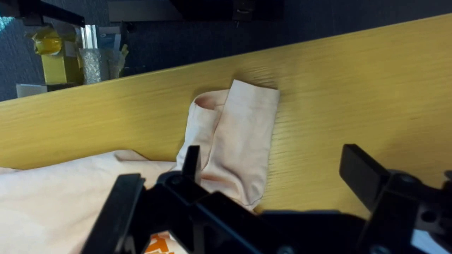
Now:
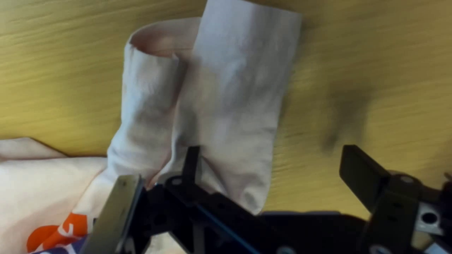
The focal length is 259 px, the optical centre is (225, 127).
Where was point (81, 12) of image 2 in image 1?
[170, 85]
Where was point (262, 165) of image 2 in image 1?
[262, 169]
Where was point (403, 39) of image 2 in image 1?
[338, 101]
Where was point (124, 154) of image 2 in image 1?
hidden
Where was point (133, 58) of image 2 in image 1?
[195, 109]
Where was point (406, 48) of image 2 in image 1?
[341, 105]
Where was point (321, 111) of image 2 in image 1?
[295, 139]
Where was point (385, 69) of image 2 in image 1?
[330, 116]
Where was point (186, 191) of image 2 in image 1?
on the gripper
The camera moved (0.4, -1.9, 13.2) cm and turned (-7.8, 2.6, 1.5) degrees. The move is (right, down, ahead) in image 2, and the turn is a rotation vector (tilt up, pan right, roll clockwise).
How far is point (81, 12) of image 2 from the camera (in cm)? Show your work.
In image 1: (170, 85)
Lens distortion: small
With the camera's turn undone = (170, 85) rotated by (7.8, -2.6, -1.5) degrees = (154, 49)
Shift in x = 154 - 81 = 73 px
Pixels from centre = 154 - 225 = -71 px
Depth = (focal length * move right - pixels from centre * move ahead) / shift = (259 * 0.4 - (-71) * 13.2) / 73 = (103.6 - (-937.2)) / 73 = 1040.8 / 73 = 14.3 cm
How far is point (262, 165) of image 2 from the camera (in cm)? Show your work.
In image 1: (262, 169)
Lens distortion: small
With the camera's turn undone = (262, 169) rotated by (7.8, -2.6, -1.5) degrees = (250, 132)
Shift in y = 132 - 165 = -33 px
Pixels from centre = 132 - 127 = 5 px
Depth = (focal length * move down - pixels from centre * move ahead) / shift = (259 * (-1.9) - 5 * 13.2) / (-33) = (-492.1 - 66) / (-33) = -558.1 / (-33) = 16.9 cm
